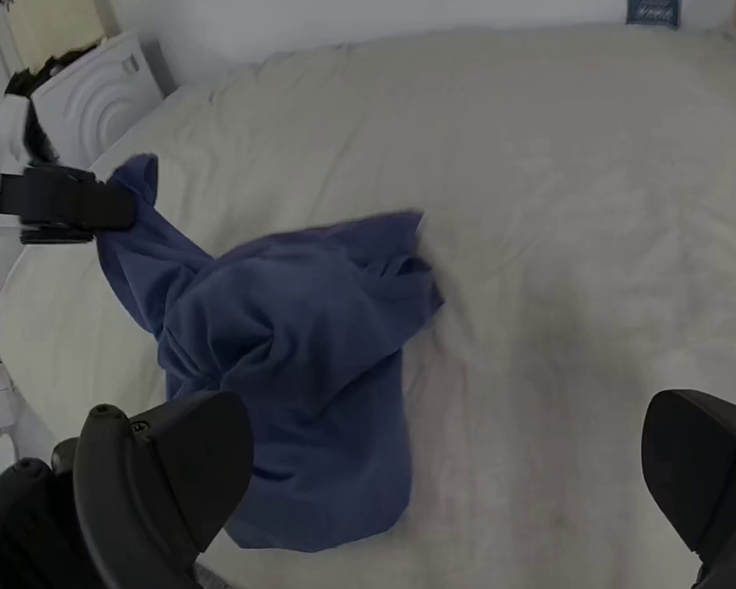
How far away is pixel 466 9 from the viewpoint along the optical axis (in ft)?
2.570

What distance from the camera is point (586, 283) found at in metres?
0.252

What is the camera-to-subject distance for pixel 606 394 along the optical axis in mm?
204

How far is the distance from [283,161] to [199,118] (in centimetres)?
48.5

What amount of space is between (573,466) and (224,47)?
1585 mm

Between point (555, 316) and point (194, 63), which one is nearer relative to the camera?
point (555, 316)

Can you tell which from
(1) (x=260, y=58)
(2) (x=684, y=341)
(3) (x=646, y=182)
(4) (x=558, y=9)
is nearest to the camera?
(2) (x=684, y=341)

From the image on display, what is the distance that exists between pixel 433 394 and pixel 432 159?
28.1cm

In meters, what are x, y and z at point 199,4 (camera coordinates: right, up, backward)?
(-0.736, 1.041, -0.994)

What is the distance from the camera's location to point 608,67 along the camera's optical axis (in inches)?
17.53

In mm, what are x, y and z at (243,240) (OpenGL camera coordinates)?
(-148, 58, -411)

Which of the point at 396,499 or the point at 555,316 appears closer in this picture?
the point at 396,499

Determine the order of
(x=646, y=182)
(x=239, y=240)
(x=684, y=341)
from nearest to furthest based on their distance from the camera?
(x=684, y=341)
(x=646, y=182)
(x=239, y=240)

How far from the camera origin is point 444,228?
333mm

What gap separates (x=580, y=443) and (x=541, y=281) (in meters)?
0.133

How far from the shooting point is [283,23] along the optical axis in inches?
39.03

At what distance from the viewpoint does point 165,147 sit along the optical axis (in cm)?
71.9

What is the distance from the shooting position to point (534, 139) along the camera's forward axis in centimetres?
37.2

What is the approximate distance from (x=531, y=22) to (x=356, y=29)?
0.559 m

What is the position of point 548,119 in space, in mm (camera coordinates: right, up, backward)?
(235, 228, -390)

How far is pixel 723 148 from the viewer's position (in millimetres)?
257

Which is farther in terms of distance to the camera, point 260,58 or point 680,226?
point 260,58

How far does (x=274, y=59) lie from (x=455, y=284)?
1.124 metres
